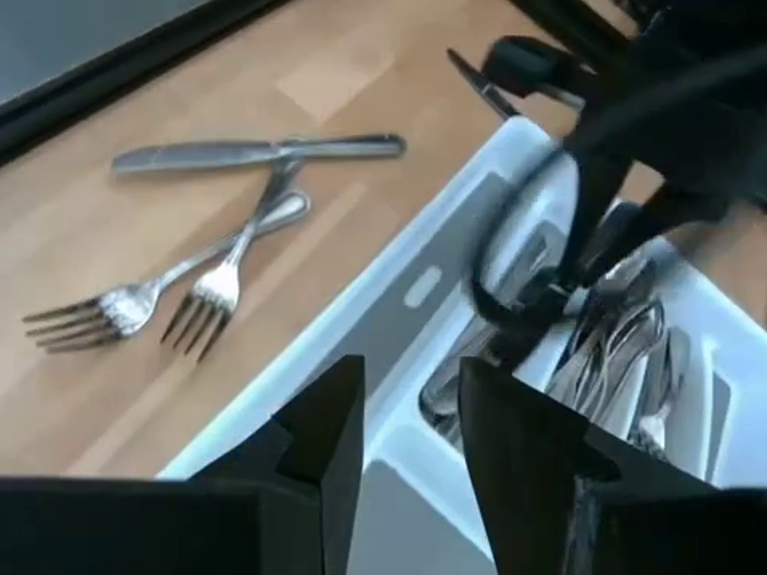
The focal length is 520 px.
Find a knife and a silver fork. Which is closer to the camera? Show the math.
Knife: at (201, 154), depth ~ 33.9 cm
Silver fork: at (105, 318), depth ~ 27.3 cm
Comparison: 27.3 < 33.9
Answer: silver fork
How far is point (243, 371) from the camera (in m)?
0.29
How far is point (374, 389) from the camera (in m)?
0.31
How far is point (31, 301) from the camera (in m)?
0.27
